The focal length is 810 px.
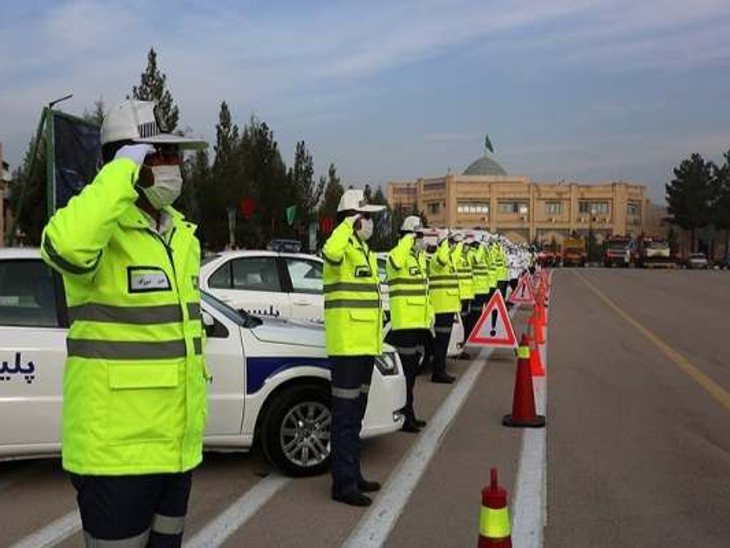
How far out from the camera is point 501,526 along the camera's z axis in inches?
107

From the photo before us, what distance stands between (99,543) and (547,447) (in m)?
5.01

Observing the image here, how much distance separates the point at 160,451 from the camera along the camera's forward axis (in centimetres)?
255

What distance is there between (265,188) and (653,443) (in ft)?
86.1

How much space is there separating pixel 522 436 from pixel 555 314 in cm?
1367

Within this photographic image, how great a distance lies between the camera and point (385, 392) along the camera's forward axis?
240 inches

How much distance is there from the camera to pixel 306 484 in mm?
5729

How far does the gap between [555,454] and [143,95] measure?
19.0 metres

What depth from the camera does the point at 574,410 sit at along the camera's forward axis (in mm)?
8423

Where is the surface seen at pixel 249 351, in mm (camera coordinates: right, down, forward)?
(-806, 542, 5673)

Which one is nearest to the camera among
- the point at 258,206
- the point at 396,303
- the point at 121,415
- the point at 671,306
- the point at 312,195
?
the point at 121,415

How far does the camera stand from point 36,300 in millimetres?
5445

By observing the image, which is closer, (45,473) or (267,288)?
(45,473)

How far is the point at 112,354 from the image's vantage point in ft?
8.13

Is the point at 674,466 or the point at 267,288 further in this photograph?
the point at 267,288

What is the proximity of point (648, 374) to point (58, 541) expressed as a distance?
8341mm

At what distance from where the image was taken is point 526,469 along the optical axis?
617 centimetres

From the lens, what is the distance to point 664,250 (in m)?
68.2

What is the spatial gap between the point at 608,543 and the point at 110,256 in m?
3.46

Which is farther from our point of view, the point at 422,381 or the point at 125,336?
the point at 422,381

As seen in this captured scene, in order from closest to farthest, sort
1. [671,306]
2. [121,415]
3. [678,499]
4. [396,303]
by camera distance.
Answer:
[121,415] < [678,499] < [396,303] < [671,306]

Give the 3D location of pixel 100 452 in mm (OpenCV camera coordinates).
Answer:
(-806, 545, 2461)

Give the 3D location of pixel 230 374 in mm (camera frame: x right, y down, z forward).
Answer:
(-929, 697, 5600)
